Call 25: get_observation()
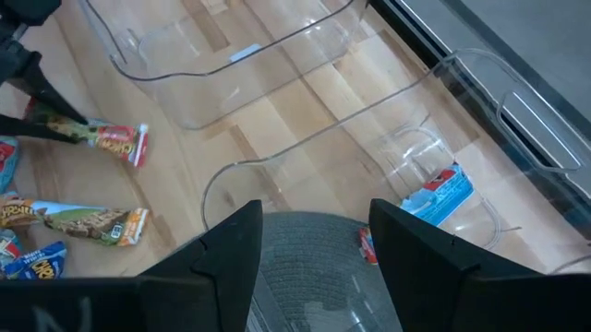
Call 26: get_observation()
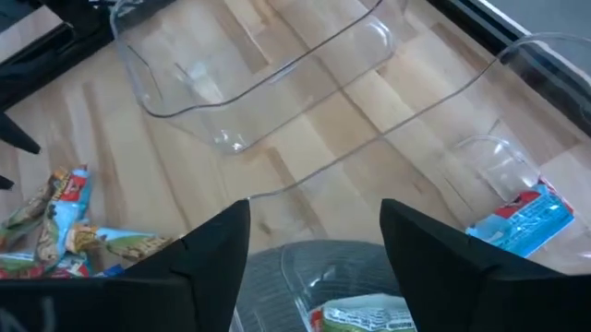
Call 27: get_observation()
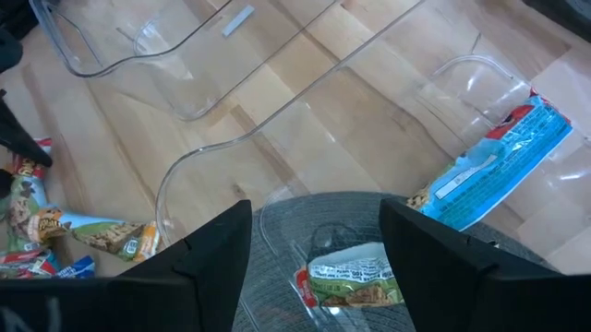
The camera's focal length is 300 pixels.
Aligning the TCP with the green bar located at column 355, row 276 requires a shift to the right.
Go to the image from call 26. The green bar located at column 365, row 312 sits 14.8 cm from the gripper's fingertips.
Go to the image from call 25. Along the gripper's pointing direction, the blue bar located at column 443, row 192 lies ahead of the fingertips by 15.3 cm.
